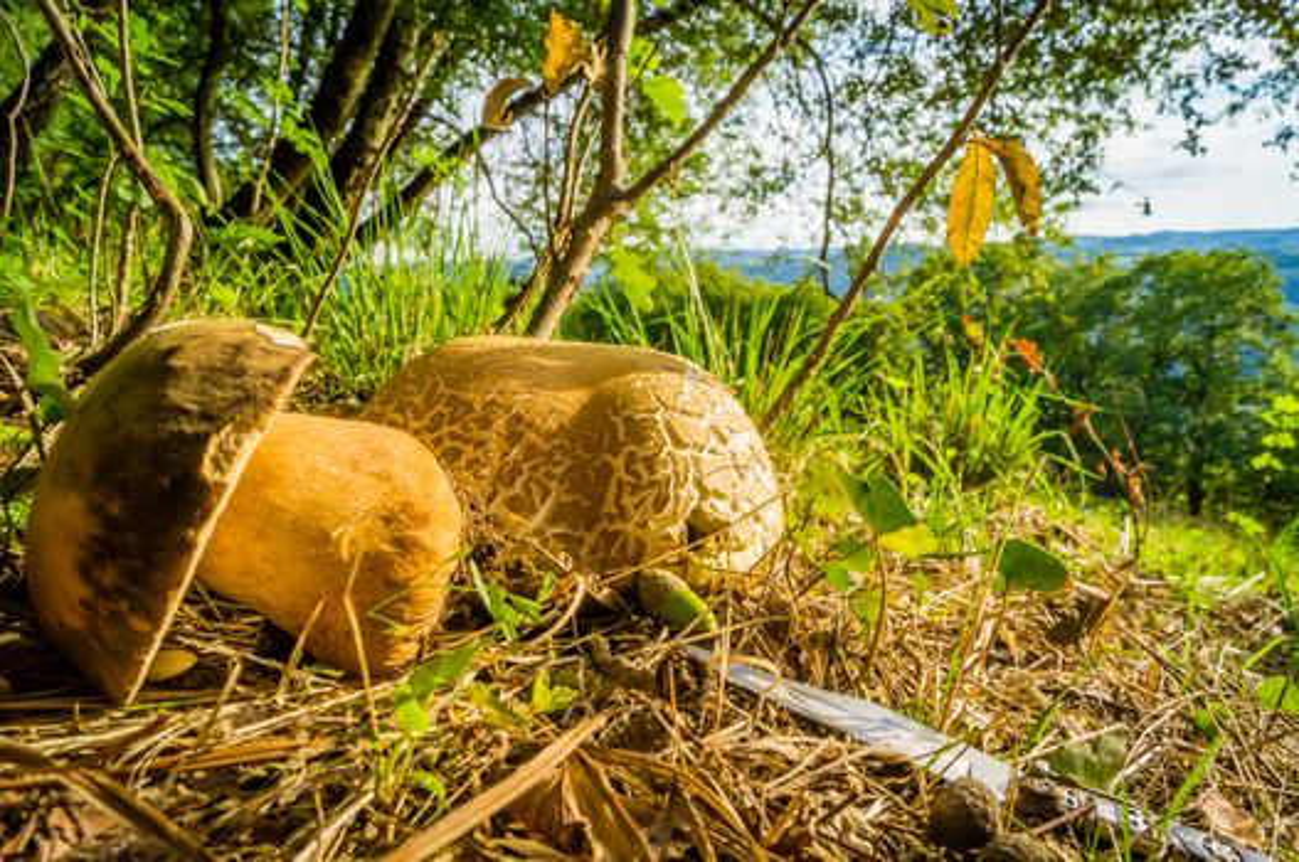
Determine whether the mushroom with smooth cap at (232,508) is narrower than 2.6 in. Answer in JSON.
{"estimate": false}
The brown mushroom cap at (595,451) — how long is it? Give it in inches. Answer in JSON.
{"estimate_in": 5.7}
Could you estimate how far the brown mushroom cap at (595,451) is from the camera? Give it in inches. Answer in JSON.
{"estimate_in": 12.6}
